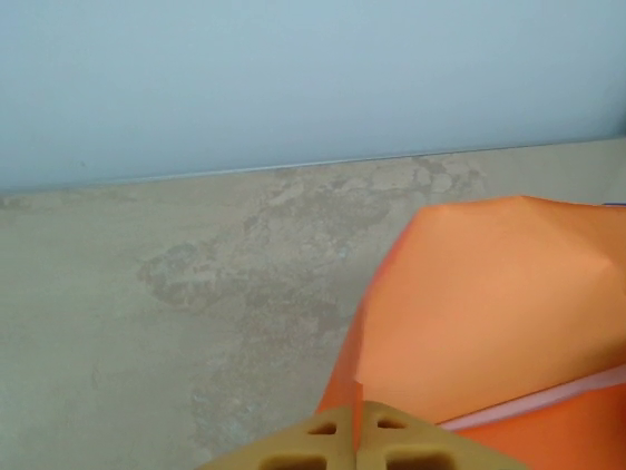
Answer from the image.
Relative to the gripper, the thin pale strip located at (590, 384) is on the right.
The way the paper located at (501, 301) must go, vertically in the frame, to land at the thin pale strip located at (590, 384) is down.
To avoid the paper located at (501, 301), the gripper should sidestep left.
